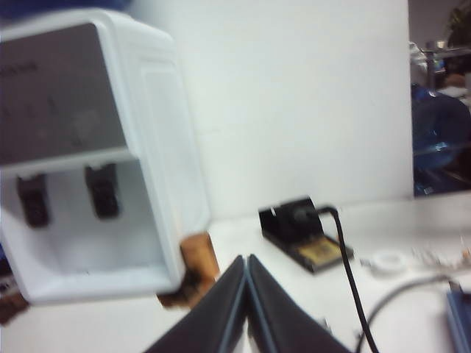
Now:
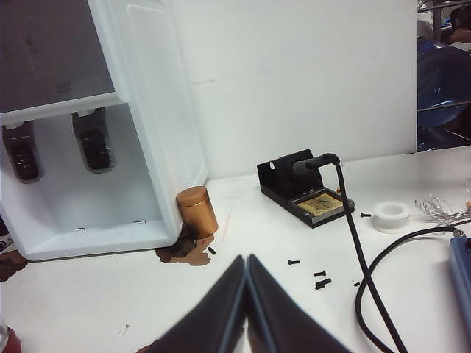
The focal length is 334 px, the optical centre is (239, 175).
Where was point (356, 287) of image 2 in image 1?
[356, 340]
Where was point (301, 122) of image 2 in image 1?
[301, 168]
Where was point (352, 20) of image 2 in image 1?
[348, 76]
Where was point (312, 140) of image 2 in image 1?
[311, 183]
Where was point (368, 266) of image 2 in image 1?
[368, 318]
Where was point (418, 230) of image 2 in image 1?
[416, 280]
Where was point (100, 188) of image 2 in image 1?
[106, 234]
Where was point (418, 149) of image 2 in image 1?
[416, 193]
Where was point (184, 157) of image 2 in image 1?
[188, 203]
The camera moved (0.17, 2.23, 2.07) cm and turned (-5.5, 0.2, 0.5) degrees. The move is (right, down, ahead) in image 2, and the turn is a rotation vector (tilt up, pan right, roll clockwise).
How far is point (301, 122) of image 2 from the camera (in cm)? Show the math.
Same point in image 1: (301, 168)
Lens distortion: small
Without the rotation = (301, 168) rotated by (5.5, -0.2, -0.5) degrees = (300, 135)
Shift in y = 135 - 122 = 13 px
Pixels from centre = 135 - 175 = -40 px
Depth = (focal length * move down - pixels from centre * move ahead) / shift = (334 * 2.23 - (-40) * 2.07) / 13 = (744.82 - (-82.8)) / 13 = 827.62 / 13 = 63.7 cm
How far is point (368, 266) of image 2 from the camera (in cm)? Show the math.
Same point in image 1: (368, 318)
Lens distortion: small
Without the rotation = (368, 318) rotated by (5.5, -0.2, -0.5) degrees = (363, 280)
Shift in y = 280 - 266 = 14 px
Pixels from centre = 280 - 175 = 105 px
Depth = (focal length * move down - pixels from centre * move ahead) / shift = (334 * 2.23 - 105 * 2.07) / 14 = (744.82 - 217.35) / 14 = 527.47 / 14 = 37.7 cm
